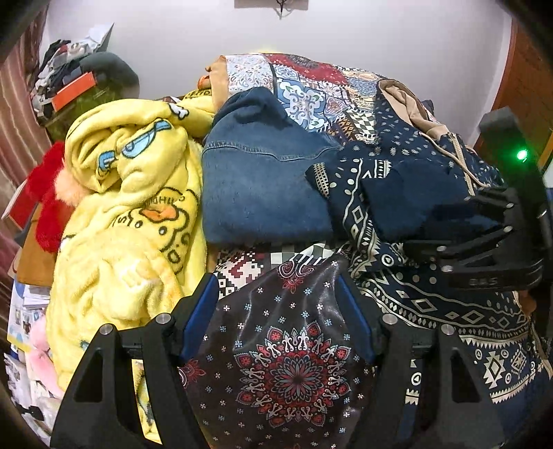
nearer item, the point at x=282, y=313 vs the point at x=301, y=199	the point at x=282, y=313
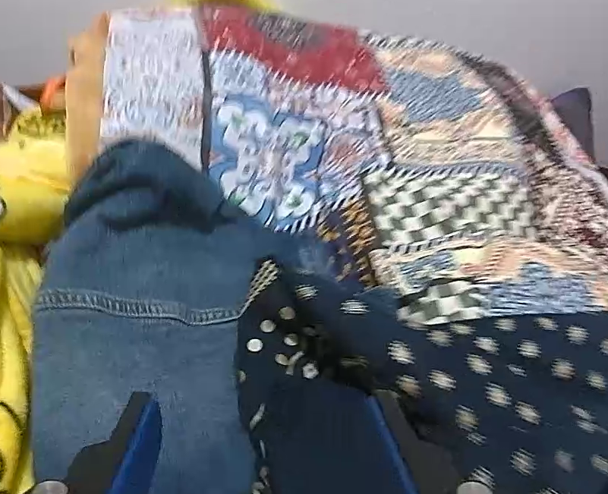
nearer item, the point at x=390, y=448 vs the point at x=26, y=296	the point at x=390, y=448
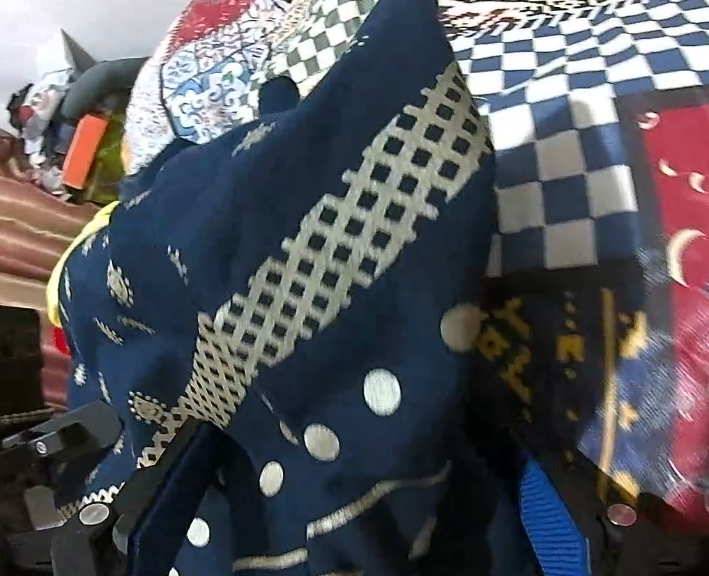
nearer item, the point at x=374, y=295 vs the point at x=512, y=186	the point at x=374, y=295
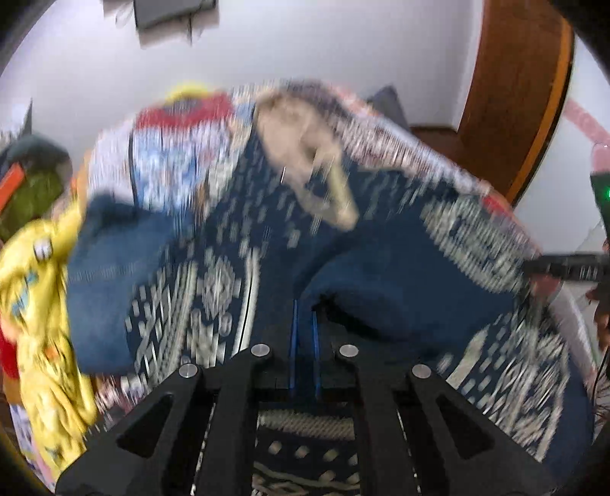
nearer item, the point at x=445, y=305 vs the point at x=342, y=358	the point at x=342, y=358
